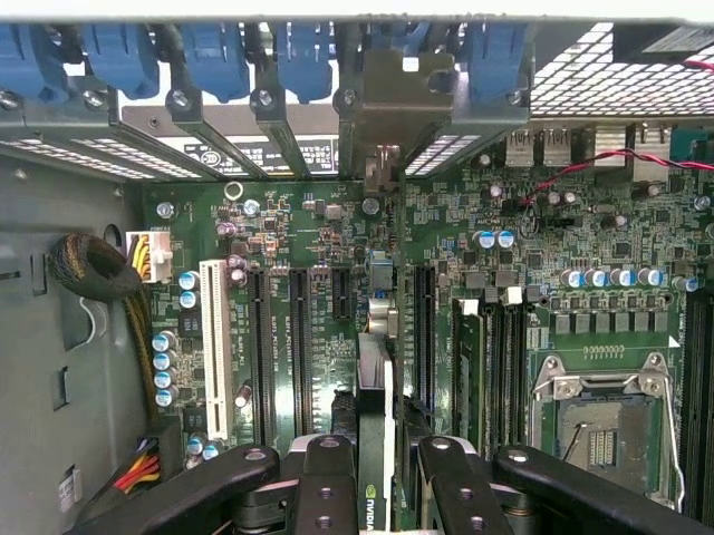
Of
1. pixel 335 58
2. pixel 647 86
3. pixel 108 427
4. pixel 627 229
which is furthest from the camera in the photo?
pixel 627 229

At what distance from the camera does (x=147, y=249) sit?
0.191 metres

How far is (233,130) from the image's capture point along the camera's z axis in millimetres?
122

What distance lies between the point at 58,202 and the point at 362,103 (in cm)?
12.4

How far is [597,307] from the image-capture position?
0.224m

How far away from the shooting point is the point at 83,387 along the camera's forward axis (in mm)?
173

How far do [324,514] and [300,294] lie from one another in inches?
5.84

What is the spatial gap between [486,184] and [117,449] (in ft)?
0.700

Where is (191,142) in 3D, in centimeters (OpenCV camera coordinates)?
(-5.1, -4.1, 13.6)

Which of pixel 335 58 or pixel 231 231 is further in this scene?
pixel 231 231

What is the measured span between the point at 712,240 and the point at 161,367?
0.940 ft

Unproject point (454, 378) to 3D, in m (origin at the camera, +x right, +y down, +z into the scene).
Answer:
(0.050, 0.054, 0.224)

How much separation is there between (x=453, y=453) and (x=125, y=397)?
0.167 m

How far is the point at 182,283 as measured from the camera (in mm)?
210

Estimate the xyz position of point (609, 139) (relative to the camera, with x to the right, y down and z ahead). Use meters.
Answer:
(0.111, -0.058, 0.191)

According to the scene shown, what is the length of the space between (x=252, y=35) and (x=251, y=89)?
0.012 m

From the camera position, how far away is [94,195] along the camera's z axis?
18.2cm

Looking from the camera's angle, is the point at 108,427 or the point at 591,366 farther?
the point at 591,366

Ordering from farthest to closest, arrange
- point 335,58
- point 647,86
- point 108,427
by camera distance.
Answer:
1. point 108,427
2. point 647,86
3. point 335,58

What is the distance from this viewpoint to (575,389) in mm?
225

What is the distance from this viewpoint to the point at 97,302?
174 millimetres

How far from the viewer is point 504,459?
9.7 cm

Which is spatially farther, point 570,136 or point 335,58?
point 570,136
